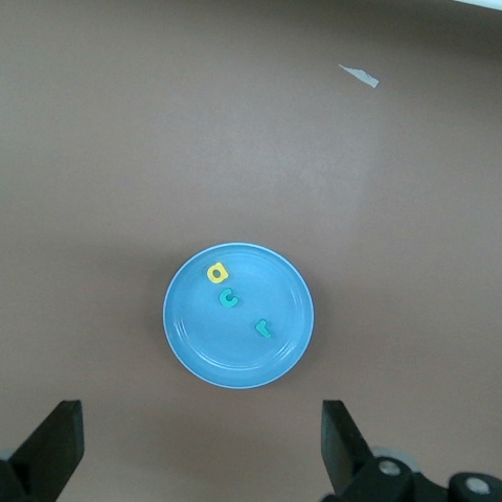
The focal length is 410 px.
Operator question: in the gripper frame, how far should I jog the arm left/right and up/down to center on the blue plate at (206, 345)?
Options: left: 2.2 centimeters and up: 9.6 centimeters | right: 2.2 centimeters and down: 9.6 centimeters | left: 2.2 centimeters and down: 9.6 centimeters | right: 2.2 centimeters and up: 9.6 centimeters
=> left: 2.2 centimeters and down: 9.6 centimeters
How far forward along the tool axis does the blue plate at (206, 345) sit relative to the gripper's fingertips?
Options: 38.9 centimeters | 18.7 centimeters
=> 38.9 centimeters
